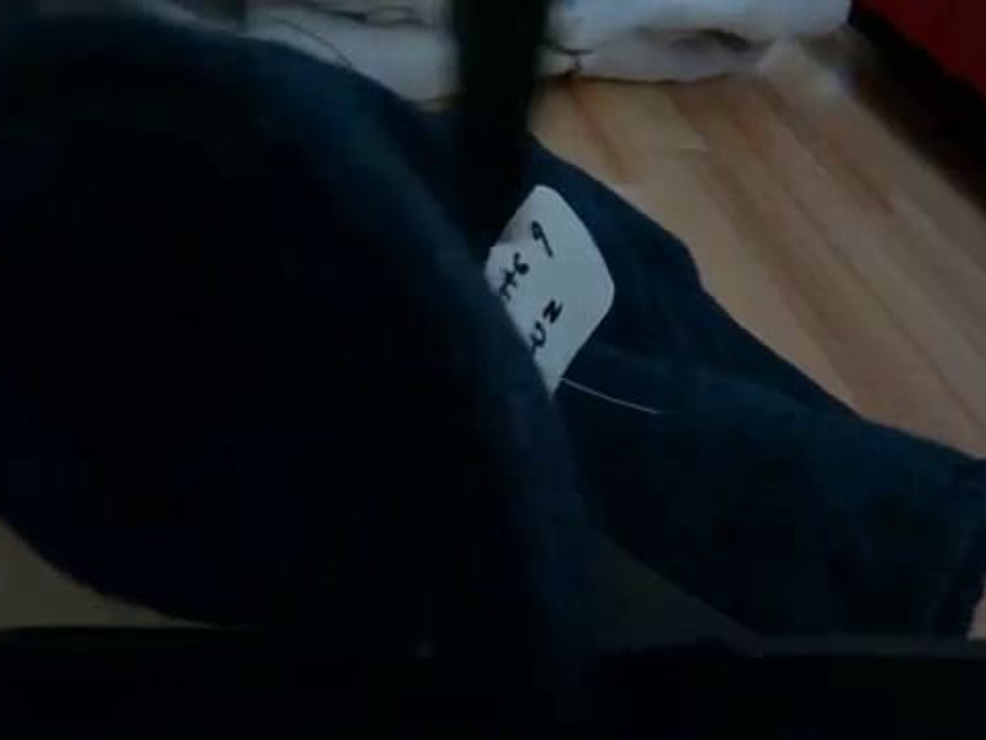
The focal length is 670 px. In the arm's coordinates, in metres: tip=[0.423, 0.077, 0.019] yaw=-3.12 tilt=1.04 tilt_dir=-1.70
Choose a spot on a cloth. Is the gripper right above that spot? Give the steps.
Cloth: pixel (621, 40)
Spot straight below the gripper: (420, 556)
Error right in the image ≈ 0.078 m
Error up in the image ≈ 0.212 m
Image right, in the arm's axes = (cos(yaw), sin(yaw)) = (cos(-3.12), sin(-3.12)) = (-1.000, -0.022)
Image up, in the arm's axes = (-sin(yaw), cos(yaw)) = (0.022, -1.000)
Move = error right × image right + error up × image up = 0.078 × (-1.000, -0.022) + 0.212 × (0.022, -1.000) = (-0.073, -0.214) m
New position = tip + move = (0.423, 0.077) + (-0.073, -0.214) = (0.350, -0.137) m
Length of the move = √((-0.073)² + (-0.214)²) = 0.226 m
Lined up (within 0.02 m)? 0.226 ≥ 0.02, so no
